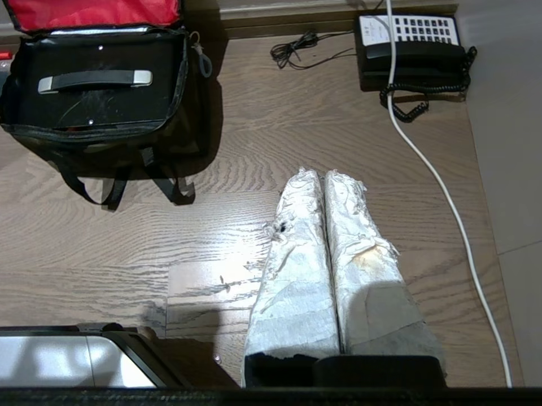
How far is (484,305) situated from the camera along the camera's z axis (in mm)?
606

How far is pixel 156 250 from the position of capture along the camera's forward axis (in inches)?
27.29

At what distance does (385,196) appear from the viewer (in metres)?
0.680

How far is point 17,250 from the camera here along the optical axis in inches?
28.30

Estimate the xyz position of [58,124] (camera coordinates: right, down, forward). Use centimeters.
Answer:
(-34.6, -12.9, 61.7)

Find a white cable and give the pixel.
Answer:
[433, 171]

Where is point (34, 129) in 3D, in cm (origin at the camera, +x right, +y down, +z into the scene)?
(-37.7, -11.7, 60.2)

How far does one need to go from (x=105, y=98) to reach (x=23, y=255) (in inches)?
13.64

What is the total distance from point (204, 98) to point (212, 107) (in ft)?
0.168

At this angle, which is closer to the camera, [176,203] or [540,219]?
[540,219]

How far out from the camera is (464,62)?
2.234ft

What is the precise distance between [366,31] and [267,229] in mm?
444

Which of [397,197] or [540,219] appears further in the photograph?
[397,197]

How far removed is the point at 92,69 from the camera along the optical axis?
647 mm

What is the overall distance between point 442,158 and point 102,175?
2.185 feet

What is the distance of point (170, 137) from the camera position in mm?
622

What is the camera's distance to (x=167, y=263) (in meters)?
0.683

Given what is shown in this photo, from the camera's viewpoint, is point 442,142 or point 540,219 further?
point 442,142
